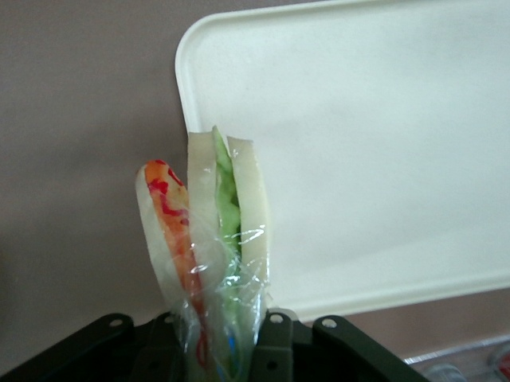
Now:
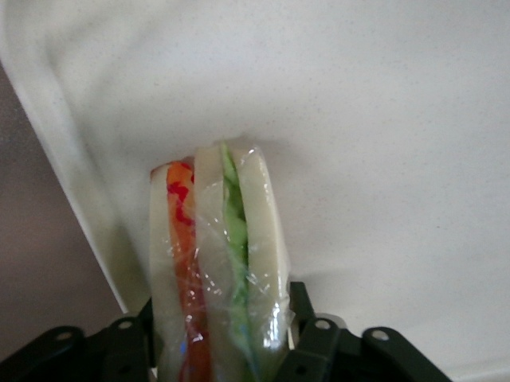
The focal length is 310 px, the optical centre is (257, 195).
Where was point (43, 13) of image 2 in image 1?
[198, 45]
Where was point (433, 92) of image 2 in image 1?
[397, 106]
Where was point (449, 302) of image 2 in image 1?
[400, 236]
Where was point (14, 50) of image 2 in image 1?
[177, 62]
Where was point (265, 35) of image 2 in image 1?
[311, 67]
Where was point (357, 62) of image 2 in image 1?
[358, 86]
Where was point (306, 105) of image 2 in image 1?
[328, 107]
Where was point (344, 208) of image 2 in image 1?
[343, 170]
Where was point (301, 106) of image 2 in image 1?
[325, 107]
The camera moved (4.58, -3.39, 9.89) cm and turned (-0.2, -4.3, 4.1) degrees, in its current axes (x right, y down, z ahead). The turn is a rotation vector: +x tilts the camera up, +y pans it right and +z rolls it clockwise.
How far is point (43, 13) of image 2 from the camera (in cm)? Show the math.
Match in image 1: (198, 45)
Lens distortion: small
Without the rotation = (198, 45) rotated by (0.2, 4.3, -4.1) degrees = (211, 49)
Parallax in x = 211 - 43 = 168 px
Pixels from centre = 211 - 257 = -46 px
Depth = (focal length * move right - pixels from centre * move ahead) / parallax = (310 * 4.58 - (-46) * 9.89) / 168 = (1419.8 - (-454.94)) / 168 = 1874.74 / 168 = 11.2 cm
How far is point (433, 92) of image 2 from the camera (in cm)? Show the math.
Match in image 1: (397, 106)
Lens distortion: small
Without the rotation = (397, 106) rotated by (0.2, 4.3, -4.1) degrees = (419, 90)
Parallax in x = 419 - 433 = -14 px
Pixels from centre = 419 - 257 = 162 px
Depth = (focal length * move right - pixels from centre * move ahead) / parallax = (310 * 4.58 - 162 * 9.89) / (-14) = (1419.8 - 1602.18) / (-14) = -182.38 / (-14) = 13.0 cm
